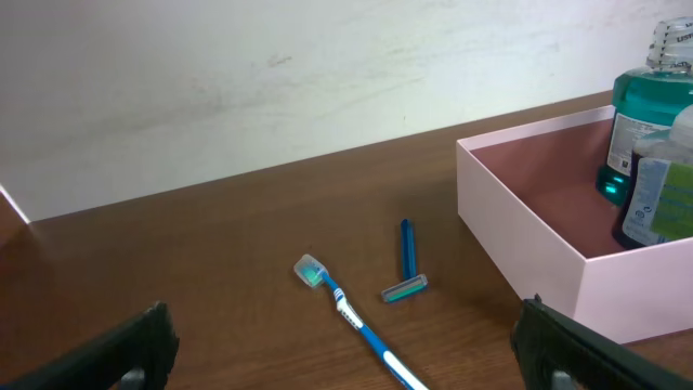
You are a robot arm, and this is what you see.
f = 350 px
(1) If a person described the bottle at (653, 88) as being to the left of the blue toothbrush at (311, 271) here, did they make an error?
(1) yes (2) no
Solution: 1
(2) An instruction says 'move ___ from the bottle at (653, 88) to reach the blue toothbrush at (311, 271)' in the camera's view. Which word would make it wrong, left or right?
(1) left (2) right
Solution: 2
